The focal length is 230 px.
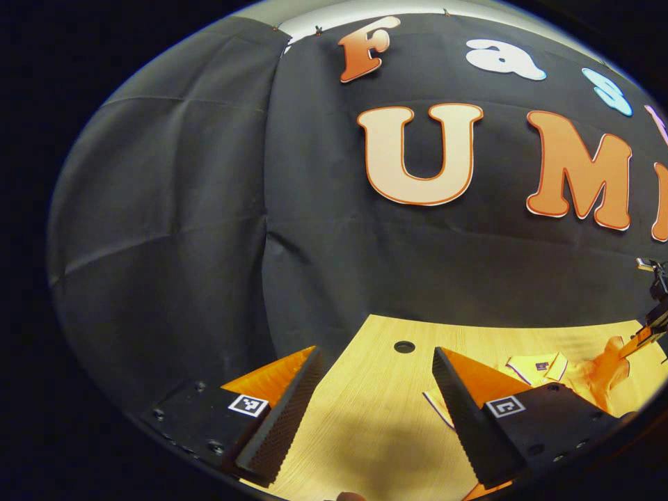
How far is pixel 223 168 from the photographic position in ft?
1.677

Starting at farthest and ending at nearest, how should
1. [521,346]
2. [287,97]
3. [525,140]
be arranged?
1. [287,97]
2. [521,346]
3. [525,140]

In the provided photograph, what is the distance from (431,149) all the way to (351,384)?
66.8cm

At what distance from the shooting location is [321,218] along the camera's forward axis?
0.648m

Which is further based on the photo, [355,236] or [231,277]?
[355,236]

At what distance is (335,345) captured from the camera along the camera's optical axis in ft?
2.419

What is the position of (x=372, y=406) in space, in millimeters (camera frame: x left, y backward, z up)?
(-56, -331, -347)

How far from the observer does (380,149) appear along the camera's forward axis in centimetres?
54.9

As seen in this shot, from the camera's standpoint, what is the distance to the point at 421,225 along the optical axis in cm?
55.4

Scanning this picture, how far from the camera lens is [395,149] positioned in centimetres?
52.5

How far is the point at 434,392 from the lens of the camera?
0.332 meters

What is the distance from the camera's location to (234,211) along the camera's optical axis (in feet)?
1.834

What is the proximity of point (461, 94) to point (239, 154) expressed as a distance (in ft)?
2.069

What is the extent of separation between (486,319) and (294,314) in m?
0.609

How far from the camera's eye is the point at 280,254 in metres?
0.676

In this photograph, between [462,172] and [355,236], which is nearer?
[462,172]

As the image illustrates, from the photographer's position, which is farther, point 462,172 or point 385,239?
point 385,239

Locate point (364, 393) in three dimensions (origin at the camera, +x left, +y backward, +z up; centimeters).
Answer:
(-4.6, -37.3, -33.8)

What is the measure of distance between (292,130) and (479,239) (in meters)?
0.642

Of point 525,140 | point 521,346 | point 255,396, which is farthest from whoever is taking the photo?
point 521,346

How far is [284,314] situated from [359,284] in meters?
0.274

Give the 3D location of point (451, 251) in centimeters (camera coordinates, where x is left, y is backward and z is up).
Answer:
(-30.7, -52.7, -0.2)

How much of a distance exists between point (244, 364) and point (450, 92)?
3.501ft
